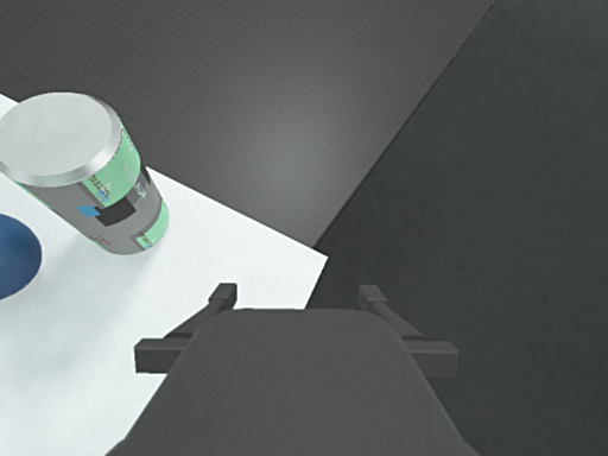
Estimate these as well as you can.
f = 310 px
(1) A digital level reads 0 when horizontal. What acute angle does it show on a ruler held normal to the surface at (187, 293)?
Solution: 90 deg
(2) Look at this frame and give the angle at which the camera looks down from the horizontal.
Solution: 65 deg
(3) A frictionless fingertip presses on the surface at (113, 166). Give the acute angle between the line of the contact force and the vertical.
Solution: 89 deg
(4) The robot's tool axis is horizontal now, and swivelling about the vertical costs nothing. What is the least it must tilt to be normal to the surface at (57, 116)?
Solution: 90 deg
